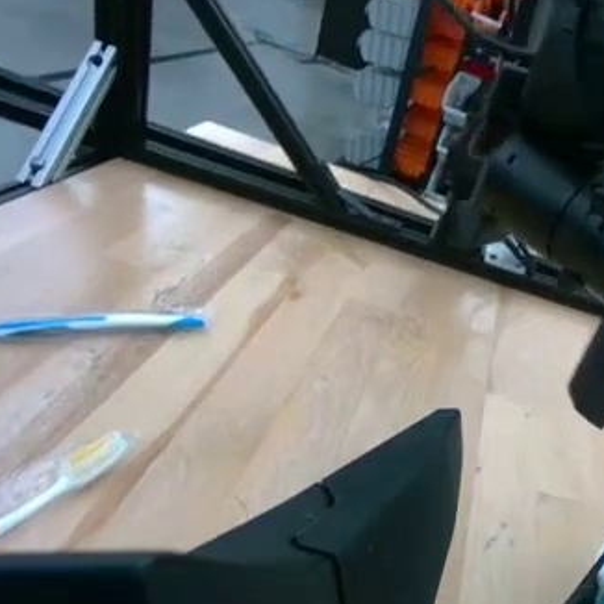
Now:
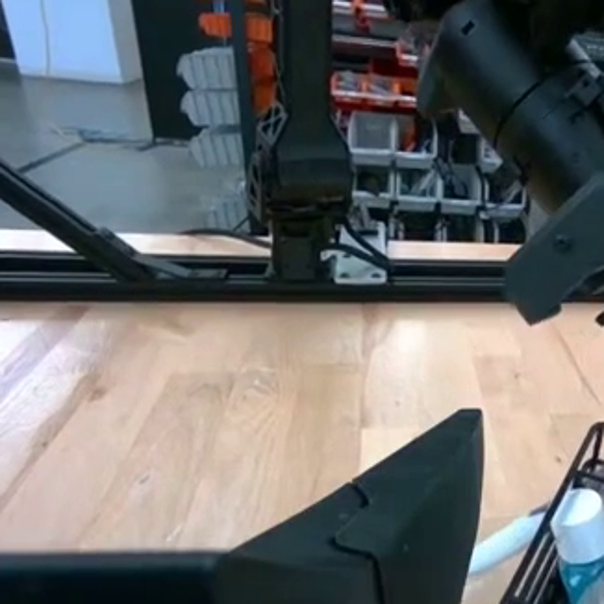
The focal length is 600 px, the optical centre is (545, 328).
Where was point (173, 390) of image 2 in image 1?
[349, 311]
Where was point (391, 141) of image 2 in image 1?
hidden
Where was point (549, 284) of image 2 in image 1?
moved
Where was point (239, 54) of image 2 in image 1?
[423, 9]
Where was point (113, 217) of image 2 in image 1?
hidden
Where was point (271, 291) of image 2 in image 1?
[431, 251]
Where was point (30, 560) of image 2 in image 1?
on the gripper
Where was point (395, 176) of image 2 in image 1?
hidden
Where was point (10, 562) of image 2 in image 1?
on the gripper
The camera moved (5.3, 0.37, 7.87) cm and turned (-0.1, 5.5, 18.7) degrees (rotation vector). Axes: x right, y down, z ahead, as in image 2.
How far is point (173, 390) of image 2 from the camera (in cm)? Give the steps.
Same point in image 1: (349, 311)
Lens distortion: small
With the camera's turn undone = (349, 311) rotated by (0.1, -5.5, -18.7) degrees = (289, 385)
Parallax in x = 289 - 173 = 116 px
Pixels from centre = 289 - 545 = -256 px
Depth = (focal length × move right - pixels from centre × move ahead) / parallax = (600 × 5.3 - (-256) × 7.87) / 116 = (3180 - (-2014.72)) / 116 = 5194.72 / 116 = 44.8 cm
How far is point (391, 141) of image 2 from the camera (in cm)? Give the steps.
Same point in image 1: hidden, so can't triangulate
Depth ≈ 204.5 cm
